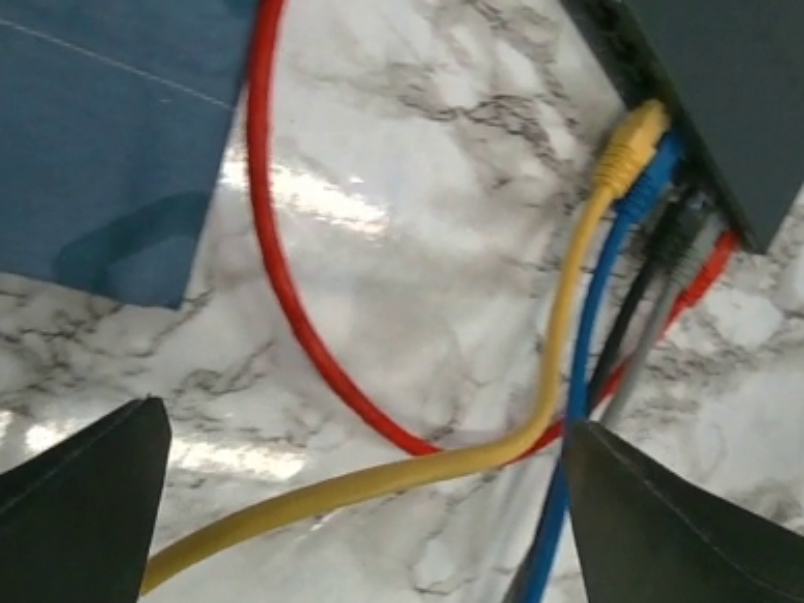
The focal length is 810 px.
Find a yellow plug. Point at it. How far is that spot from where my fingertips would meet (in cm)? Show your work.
Where the fingertips would meet: at (360, 444), depth: about 14.9 cm
Yellow plug: at (635, 139), depth: about 26.9 cm
Ahead = object depth - fingertip depth = 26.9 - 14.9 = 12.0 cm
Right of the fingertips: about 8.6 cm
Down from the fingertips: about -8.6 cm
Straight-line distance = sqrt(ahead^2 + right^2 + down^2) = sqrt(12.0^2 + 8.6^2 + (-8.6)^2) = 17.1 cm
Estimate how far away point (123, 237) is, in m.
0.181
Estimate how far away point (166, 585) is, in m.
0.221
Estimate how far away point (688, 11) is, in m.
0.255
